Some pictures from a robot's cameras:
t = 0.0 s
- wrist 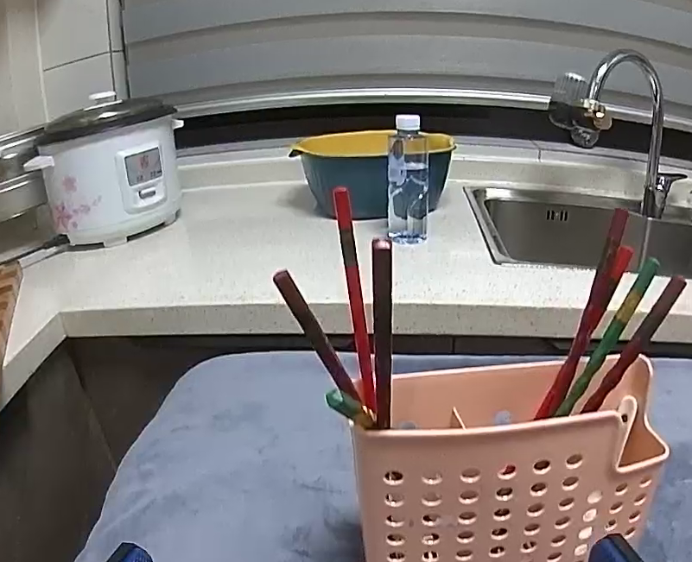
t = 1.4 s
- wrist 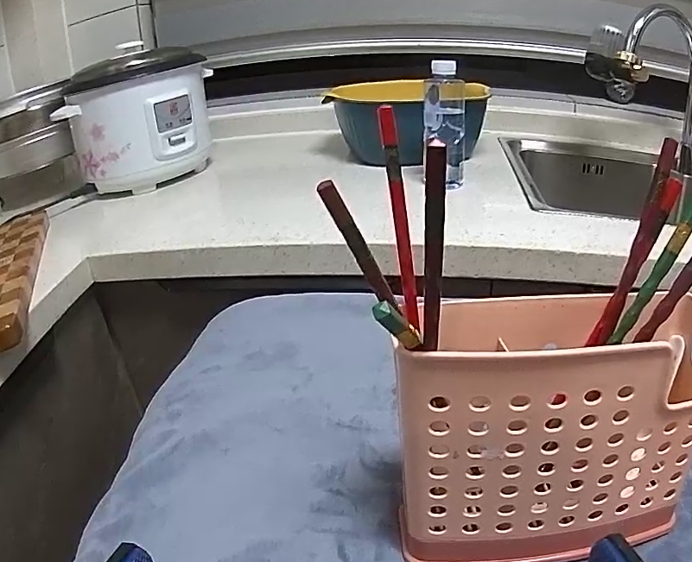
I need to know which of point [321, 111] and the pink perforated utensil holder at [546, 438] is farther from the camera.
point [321, 111]

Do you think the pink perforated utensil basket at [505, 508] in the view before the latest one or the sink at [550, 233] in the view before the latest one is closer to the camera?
pink perforated utensil basket

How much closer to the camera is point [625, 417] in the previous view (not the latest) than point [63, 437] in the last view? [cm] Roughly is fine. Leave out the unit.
28

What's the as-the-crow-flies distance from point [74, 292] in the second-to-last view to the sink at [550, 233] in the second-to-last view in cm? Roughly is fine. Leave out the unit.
87

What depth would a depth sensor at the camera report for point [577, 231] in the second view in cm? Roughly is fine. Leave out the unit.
59

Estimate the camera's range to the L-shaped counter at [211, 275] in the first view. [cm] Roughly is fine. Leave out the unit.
69

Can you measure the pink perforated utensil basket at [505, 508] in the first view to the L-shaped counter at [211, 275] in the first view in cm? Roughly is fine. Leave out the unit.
53

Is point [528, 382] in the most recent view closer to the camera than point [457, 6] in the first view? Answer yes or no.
Yes.

